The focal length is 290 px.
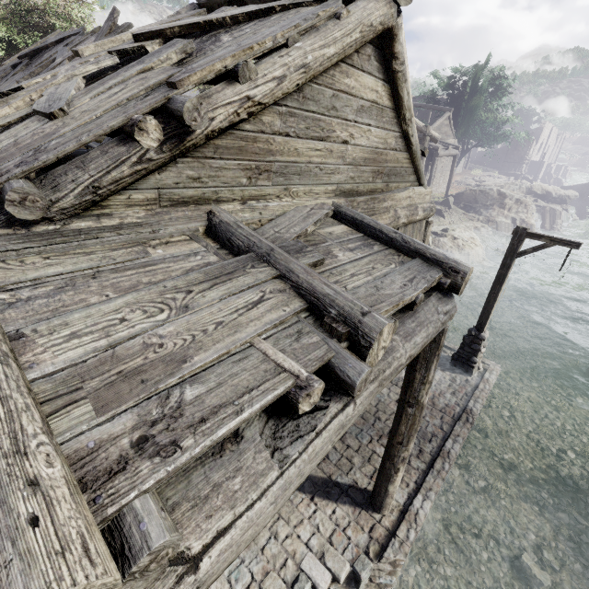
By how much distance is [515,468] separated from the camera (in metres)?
8.32

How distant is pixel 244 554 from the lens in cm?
531

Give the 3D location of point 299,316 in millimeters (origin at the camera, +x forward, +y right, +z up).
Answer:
(2457, 42, -180)

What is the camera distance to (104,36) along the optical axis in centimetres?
763

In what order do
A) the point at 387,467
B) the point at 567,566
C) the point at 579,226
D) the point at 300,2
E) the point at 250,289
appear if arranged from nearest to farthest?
the point at 250,289 < the point at 300,2 < the point at 387,467 < the point at 567,566 < the point at 579,226

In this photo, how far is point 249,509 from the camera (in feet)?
5.14

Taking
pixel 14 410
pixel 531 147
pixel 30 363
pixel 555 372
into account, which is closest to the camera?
pixel 14 410

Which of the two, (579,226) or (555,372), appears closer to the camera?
(555,372)

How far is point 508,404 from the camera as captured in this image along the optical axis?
10.3m

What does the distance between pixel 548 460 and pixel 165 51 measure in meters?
12.7

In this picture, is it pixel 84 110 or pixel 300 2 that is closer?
pixel 84 110

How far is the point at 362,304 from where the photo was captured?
8.11 ft

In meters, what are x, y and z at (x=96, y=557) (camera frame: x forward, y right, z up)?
(1.01, -0.68, -0.90)

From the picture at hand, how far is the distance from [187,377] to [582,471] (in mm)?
11917

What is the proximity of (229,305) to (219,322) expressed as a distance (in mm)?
203

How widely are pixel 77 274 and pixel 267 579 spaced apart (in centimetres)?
582

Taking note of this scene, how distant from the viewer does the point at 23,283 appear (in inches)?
79.7

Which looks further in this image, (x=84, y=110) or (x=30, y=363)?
(x=84, y=110)

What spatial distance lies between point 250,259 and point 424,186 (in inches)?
254

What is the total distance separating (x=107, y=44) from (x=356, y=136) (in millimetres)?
4263

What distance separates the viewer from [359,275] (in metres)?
3.31

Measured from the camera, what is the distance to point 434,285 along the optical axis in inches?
153

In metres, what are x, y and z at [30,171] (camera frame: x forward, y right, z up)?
(2.16, -1.93, 0.90)
